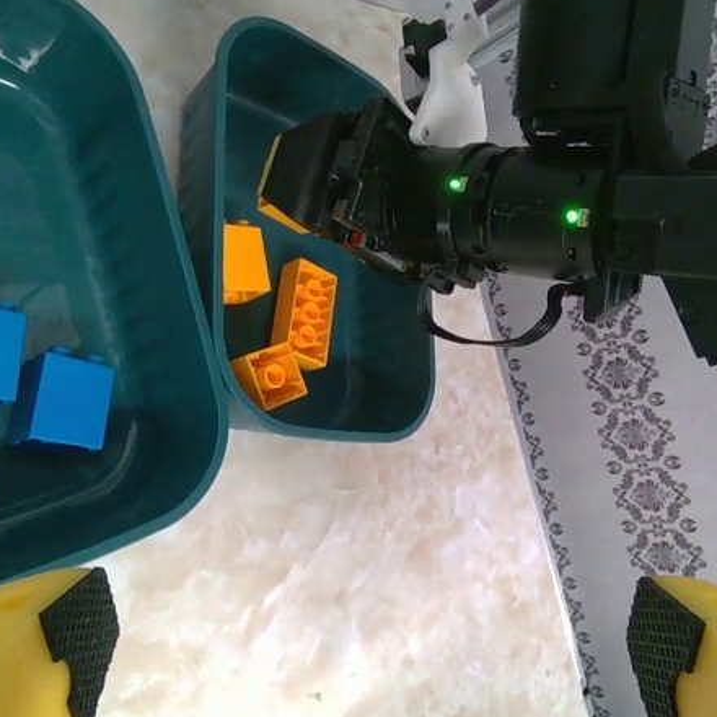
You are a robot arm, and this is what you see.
- Starting at the middle of the photo, does the path to the blue-brick teal tub at (167, 382) head towards or away from the left border?
- Towards
- To look directly at the blue-brick teal tub at (167, 382), should a person sharing the camera's viewpoint turn left or right?
- Left
